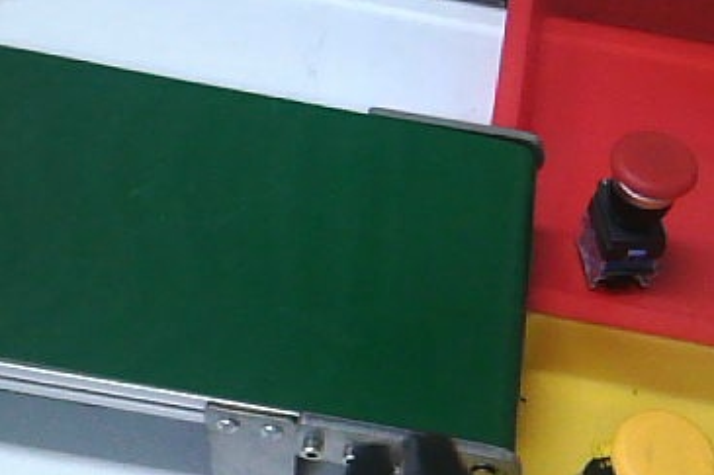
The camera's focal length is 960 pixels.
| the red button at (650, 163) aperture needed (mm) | 37 |
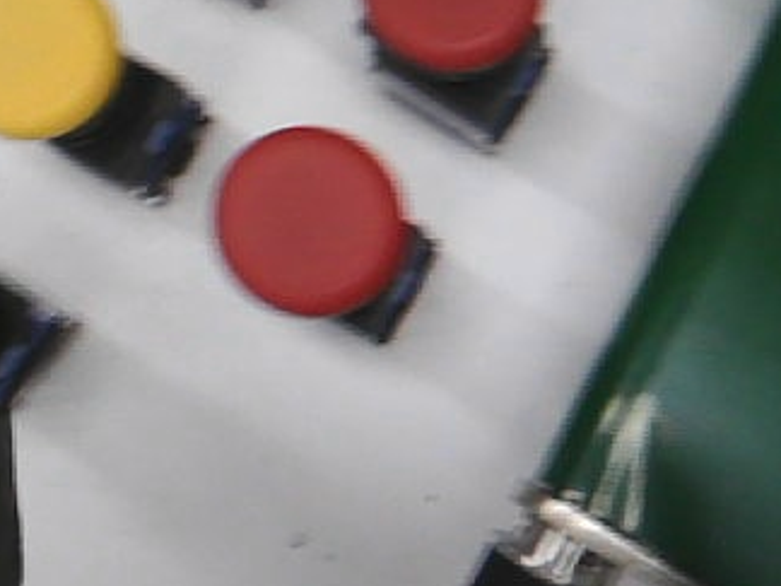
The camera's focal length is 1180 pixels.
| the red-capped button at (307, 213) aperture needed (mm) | 36 |
